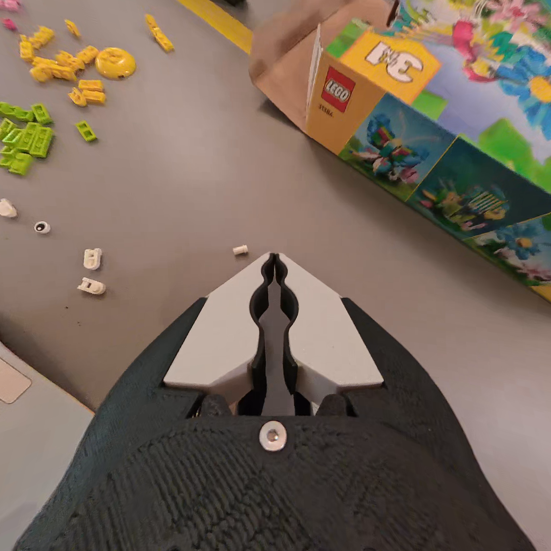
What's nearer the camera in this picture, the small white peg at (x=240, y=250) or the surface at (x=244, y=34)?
the small white peg at (x=240, y=250)
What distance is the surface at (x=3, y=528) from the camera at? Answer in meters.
around 0.114 m
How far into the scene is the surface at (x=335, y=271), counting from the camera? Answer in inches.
around 6.5 in
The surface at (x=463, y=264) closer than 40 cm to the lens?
yes
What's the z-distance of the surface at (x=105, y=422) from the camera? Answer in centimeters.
around 5.6 cm
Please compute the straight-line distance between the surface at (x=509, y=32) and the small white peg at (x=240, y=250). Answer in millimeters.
around 224 mm
